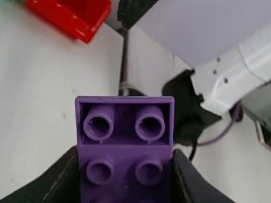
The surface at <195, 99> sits 538 millimeters from the camera.
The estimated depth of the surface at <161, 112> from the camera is 129 millimeters.
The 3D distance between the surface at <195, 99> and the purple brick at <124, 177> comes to 419 millimeters.
